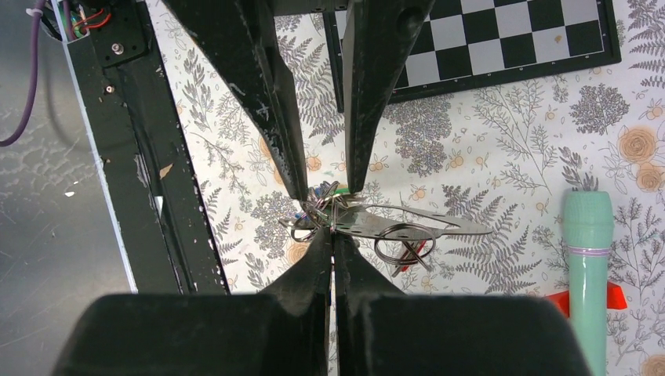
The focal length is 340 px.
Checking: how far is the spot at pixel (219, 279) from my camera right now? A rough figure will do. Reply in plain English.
The camera sees the spot at pixel (219, 279) at a depth of 44 cm.
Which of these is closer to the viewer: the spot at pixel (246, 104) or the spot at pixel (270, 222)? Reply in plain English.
Of the spot at pixel (246, 104) and the spot at pixel (270, 222), the shallower in depth is the spot at pixel (246, 104).
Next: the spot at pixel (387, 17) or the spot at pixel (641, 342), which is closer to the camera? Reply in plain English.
The nearer to the camera, of the spot at pixel (387, 17) and the spot at pixel (641, 342), is the spot at pixel (387, 17).
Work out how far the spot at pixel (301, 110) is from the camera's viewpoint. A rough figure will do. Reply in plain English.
The picture puts the spot at pixel (301, 110) at a depth of 43 cm.
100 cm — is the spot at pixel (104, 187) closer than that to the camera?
Yes
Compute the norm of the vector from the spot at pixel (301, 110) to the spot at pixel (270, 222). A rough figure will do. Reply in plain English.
Measured point to point, the spot at pixel (301, 110) and the spot at pixel (270, 222) are 15 cm apart.
